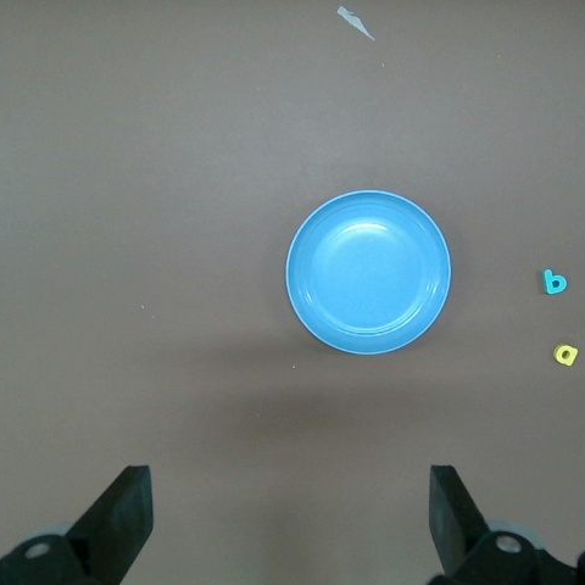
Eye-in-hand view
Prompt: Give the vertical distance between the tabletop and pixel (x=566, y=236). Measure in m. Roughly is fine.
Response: 0.00 metres

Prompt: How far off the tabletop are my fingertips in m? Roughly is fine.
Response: 0.43 metres

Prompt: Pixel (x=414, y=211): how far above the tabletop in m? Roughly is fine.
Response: 0.02 metres

